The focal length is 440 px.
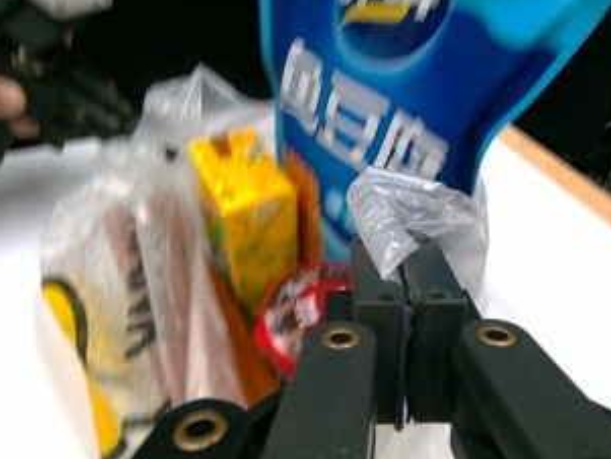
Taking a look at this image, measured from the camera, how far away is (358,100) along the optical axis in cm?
20.2

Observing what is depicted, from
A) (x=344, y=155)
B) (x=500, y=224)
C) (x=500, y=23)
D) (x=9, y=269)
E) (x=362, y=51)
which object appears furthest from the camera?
(x=500, y=224)

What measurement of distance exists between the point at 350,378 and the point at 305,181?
0.633 ft

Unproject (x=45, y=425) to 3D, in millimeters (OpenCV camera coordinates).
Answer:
(-141, 107, 255)

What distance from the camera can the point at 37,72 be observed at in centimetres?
31.2

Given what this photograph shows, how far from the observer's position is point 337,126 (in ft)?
0.708

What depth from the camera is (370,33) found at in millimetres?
189

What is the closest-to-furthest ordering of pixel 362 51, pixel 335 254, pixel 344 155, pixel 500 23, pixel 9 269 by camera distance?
1. pixel 500 23
2. pixel 362 51
3. pixel 344 155
4. pixel 335 254
5. pixel 9 269

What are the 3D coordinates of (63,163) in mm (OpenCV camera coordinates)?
(-215, -59, 420)

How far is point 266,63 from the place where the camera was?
256mm

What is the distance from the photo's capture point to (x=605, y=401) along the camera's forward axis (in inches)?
10.03

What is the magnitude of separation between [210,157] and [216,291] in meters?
0.075

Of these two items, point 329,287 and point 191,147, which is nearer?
point 329,287

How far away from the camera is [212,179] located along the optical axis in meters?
0.236

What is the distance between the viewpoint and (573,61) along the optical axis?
4.377 feet

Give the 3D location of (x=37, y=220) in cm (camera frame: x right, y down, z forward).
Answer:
(-20.9, -0.7, 37.0)

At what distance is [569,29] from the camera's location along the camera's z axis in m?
0.128

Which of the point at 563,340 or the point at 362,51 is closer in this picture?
the point at 362,51

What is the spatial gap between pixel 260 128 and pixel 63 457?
0.323 metres

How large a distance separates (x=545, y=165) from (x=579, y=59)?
1.153 meters

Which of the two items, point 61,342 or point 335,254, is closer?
point 335,254

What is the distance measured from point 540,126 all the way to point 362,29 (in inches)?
62.69

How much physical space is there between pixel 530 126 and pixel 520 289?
1472 mm
